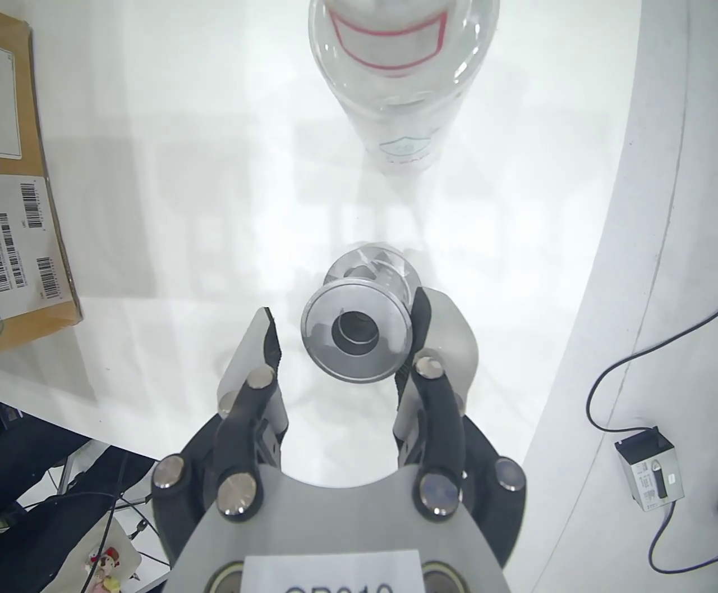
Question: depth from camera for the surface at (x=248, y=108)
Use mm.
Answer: around 150 mm

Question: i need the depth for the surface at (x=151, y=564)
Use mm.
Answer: around 1397 mm

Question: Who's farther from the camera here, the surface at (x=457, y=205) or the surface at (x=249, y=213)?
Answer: the surface at (x=249, y=213)

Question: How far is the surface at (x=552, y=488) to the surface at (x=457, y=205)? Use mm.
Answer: around 1068 mm

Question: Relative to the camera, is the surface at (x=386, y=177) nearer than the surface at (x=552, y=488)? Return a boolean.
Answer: true

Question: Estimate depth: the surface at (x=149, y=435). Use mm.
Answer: around 261 mm

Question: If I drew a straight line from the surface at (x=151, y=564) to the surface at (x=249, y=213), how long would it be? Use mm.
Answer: around 2249 mm

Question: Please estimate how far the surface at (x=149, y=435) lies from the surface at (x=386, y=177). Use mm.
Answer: around 319 mm

